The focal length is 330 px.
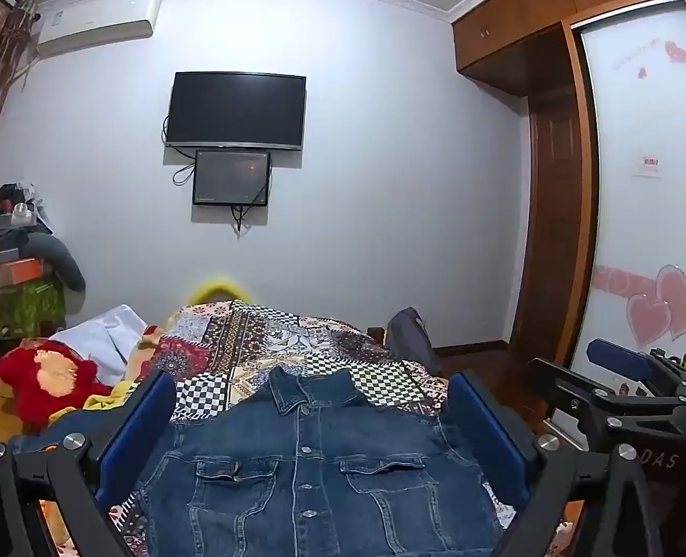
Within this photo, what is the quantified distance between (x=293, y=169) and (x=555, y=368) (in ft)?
5.84

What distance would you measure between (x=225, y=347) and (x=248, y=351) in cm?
7.0

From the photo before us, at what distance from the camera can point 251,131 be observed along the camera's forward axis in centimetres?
157.2

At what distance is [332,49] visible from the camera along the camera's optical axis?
5.404 feet

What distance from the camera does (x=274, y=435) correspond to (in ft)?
1.72

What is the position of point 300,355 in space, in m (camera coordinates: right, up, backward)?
(-0.107, -0.198, -0.818)

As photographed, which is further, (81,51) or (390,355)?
(81,51)

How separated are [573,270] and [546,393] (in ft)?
7.30

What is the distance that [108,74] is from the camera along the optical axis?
1.27 m

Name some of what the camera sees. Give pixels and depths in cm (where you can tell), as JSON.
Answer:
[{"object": "dark blue denim jacket", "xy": [311, 489], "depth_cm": 38.0}, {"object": "wardrobe", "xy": [651, 192]}, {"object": "patchwork bedspread", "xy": [268, 341], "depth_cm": 95.0}, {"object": "red plush toy", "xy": [45, 383], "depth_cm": 47.7}]

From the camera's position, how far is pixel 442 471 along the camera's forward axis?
1.419 ft

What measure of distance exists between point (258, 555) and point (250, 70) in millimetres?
2030

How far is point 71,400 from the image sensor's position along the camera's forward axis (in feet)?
1.69

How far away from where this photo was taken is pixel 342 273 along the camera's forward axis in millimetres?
1953

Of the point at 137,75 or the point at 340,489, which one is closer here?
the point at 340,489

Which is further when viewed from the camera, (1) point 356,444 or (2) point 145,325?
(2) point 145,325

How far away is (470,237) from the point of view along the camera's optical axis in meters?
2.19

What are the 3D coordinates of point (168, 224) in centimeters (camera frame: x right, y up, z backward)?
(-95.5, 30.0, -160.1)
